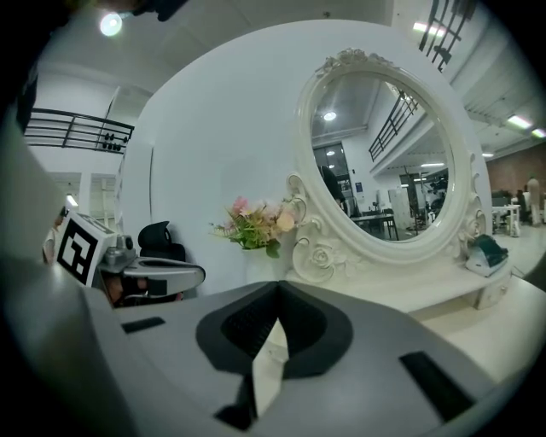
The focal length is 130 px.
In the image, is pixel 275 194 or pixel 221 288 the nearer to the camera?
pixel 275 194

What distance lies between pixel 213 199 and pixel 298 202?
374mm

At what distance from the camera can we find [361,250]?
11.12 inches

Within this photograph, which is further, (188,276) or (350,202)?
(350,202)

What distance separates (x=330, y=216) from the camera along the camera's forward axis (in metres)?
0.305

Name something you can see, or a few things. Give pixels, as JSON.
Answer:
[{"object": "oval mirror", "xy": [388, 163]}]

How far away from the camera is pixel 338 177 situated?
32.7 centimetres

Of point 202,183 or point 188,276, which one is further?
point 202,183

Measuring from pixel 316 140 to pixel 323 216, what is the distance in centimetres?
22.4

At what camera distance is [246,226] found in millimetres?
266

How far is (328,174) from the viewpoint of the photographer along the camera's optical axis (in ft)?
1.084

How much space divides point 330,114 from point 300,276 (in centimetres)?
50.0

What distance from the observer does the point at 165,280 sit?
0.112 m

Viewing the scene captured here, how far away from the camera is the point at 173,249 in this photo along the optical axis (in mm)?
603

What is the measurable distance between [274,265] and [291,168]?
298mm

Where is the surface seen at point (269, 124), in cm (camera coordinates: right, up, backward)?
(-2.4, 33.4, -40.2)

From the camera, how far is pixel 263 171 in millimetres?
423

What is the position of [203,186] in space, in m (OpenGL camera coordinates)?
(-0.336, 0.144, -0.543)
